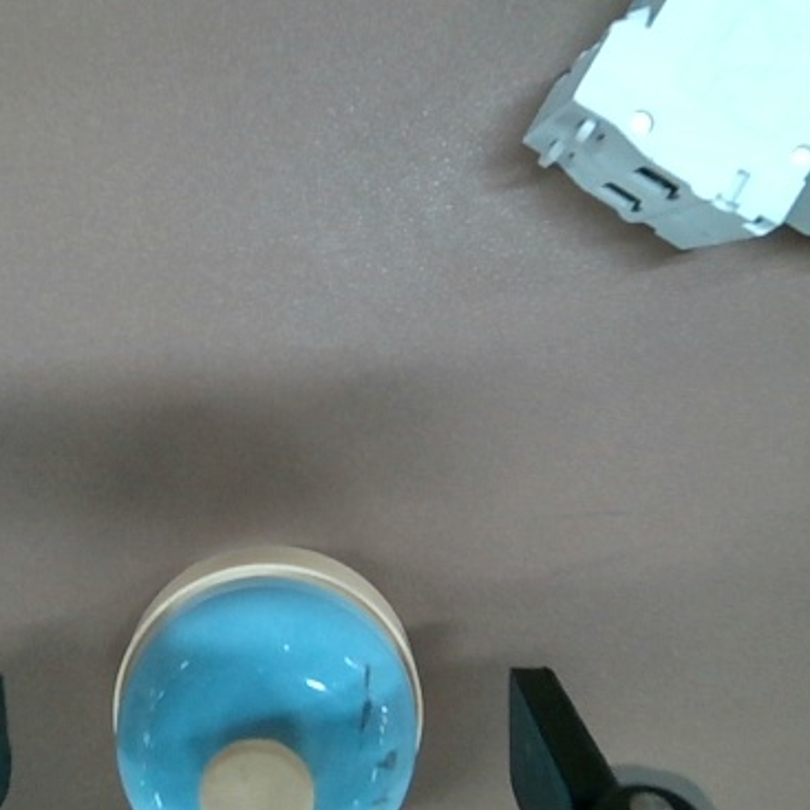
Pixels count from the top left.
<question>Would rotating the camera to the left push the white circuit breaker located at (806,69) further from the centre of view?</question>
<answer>yes</answer>
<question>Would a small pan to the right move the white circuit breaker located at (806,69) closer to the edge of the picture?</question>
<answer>no</answer>
